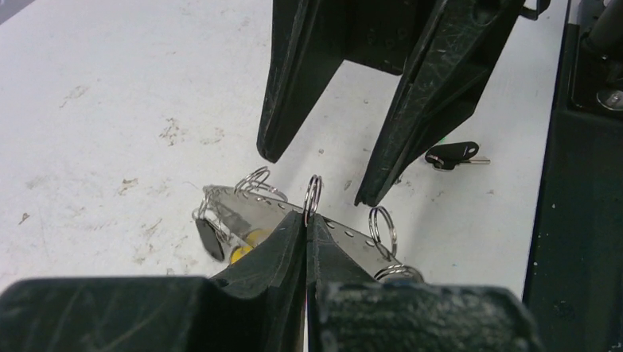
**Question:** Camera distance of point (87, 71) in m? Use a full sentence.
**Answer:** In this image, the depth of point (87, 71) is roughly 0.426 m.

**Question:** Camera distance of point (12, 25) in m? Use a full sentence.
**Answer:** In this image, the depth of point (12, 25) is roughly 0.491 m.

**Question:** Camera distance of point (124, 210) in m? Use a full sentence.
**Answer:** In this image, the depth of point (124, 210) is roughly 0.316 m.

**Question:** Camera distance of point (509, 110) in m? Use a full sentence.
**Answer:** In this image, the depth of point (509, 110) is roughly 0.342 m.

